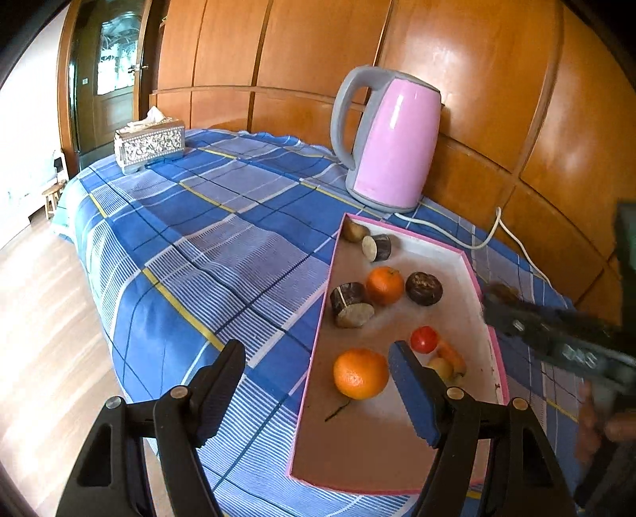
(1) does the point at (347, 245) sit further than 680 mm away from the lens
Yes or no?
Solution: No.
(2) Would you say the point at (355, 212) or the point at (343, 103) is farther from the camera?
Solution: The point at (355, 212).
(3) Distance between the point at (172, 230) and the point at (347, 245) please
Solution: 227 mm.
(4) Compare the point at (190, 313) with the point at (172, 230): which one is closer to the camera?
Solution: The point at (190, 313).
(5) Now find how far the point at (355, 212) is from the point at (190, 313).
Solution: 286 mm.
(6) Estimate the distance between the camera and the point at (450, 157).
Solution: 437 mm.
(7) how far between the point at (343, 103) and the point at (450, 157)
Solution: 297 mm.
(8) What's the distance from my viewpoint to the point at (259, 440)?
Solution: 144 mm.
